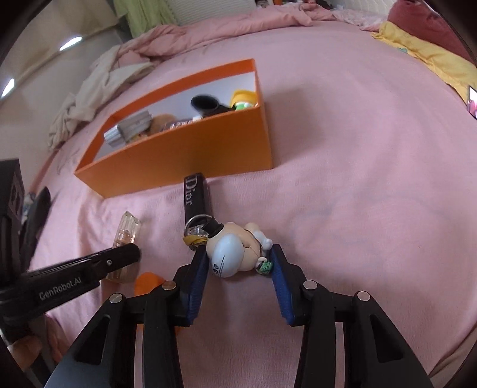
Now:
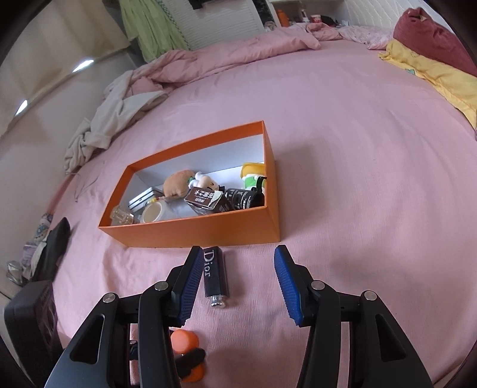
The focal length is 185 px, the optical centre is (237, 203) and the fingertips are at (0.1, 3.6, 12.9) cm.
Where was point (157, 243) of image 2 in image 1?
[135, 187]
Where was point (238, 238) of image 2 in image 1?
[225, 166]
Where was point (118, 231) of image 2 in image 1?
[96, 174]
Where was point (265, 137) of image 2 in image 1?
[255, 74]
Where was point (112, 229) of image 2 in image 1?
[90, 169]
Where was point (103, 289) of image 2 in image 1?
[76, 247]
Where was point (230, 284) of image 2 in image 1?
[216, 214]
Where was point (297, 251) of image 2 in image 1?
[293, 173]
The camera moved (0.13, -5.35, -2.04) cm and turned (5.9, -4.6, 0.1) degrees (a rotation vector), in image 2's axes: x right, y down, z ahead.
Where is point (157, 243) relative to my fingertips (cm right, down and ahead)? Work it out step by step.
In image 1: (135, 187)
Lens distortion: too large to triangulate
Depth ≈ 21.4 cm
Right of the camera ≈ -10.1 cm
Down from the camera ≈ 5.0 cm
Offset = (right, down, depth) - fingertips = (-10.1, 5.0, 21.4) - (0.1, 3.6, 12.9) = (-10.2, 1.4, 8.5) cm
Between the fingers? no
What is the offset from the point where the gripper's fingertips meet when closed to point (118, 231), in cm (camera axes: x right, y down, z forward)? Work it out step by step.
In image 1: (96, 174)
Lens distortion: too large to triangulate
Depth ≈ 20.1 cm
Right of the camera ≈ -15.4 cm
Down from the camera ≈ 3.6 cm
Offset = (right, down, depth) - fingertips = (-15.4, 3.6, 20.1) - (0.1, 3.6, 12.9) = (-15.5, 0.0, 7.2) cm
Between the fingers? no
